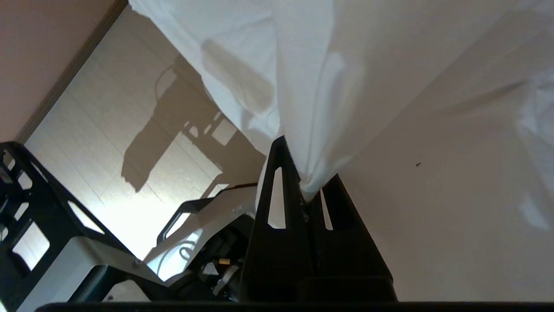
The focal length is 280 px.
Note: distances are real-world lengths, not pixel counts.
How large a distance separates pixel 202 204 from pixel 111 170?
2.205 ft

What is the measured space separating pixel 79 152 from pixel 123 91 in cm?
36.4

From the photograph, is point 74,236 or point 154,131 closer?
point 74,236

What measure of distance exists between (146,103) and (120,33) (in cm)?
38.3

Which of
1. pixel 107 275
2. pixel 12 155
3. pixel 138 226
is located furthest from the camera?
pixel 138 226

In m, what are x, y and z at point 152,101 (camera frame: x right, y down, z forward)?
(-0.518, -0.226, 1.162)

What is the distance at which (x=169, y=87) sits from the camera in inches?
44.90

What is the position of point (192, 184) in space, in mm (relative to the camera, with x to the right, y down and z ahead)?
(-320, 110, 1058)

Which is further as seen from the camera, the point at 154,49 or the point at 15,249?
the point at 154,49

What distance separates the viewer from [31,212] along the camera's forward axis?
39.0 cm

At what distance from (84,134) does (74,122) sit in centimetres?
9.7

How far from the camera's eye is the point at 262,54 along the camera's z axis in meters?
0.33

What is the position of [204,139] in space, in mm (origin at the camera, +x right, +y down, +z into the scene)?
(-274, -59, 1059)

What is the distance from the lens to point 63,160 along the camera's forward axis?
1.32 m

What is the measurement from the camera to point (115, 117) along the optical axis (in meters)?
1.23

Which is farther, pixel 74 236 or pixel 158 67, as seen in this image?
pixel 158 67

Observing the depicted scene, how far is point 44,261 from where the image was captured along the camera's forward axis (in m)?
0.37

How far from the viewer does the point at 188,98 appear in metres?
1.10

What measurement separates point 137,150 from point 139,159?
0.133 feet

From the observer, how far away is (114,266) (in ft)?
1.14

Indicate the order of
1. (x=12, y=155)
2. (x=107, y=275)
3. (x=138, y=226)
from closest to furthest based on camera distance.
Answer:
(x=107, y=275)
(x=12, y=155)
(x=138, y=226)

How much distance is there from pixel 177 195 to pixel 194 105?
0.36 meters

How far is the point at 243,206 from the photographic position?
0.70 meters
